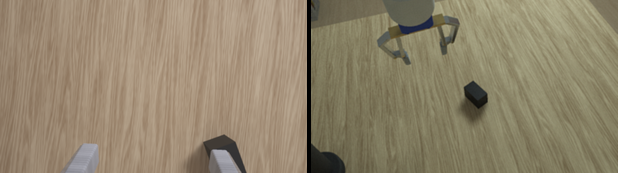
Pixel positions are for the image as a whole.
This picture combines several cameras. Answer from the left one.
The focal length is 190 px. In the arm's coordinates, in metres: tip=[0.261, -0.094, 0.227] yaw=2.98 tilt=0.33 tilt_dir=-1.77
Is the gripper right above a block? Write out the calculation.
Block: pixel (227, 145)
Where the gripper would land: (154, 119)
Offset right in the image ≈ 0.079 m
Offset up in the image ≈ -0.020 m
Image right, in the arm's axes = (cos(yaw), sin(yaw)) = (cos(2.98), sin(2.98)) = (-0.987, 0.161)
Image up, in the arm's axes = (-sin(yaw), cos(yaw)) = (-0.161, -0.987)
Move = offset right × image right + offset up × image up = 0.079 × (-0.987, 0.161) + (-0.020) × (-0.161, -0.987) = (-0.075, 0.032) m
New position = tip + move = (0.261, -0.094) + (-0.075, 0.032) = (0.186, -0.062) m
Distance to move = √((-0.075)² + 0.032²) = 0.082 m
Lined up (within 0.02 m)? 0.082 ≥ 0.02, so no
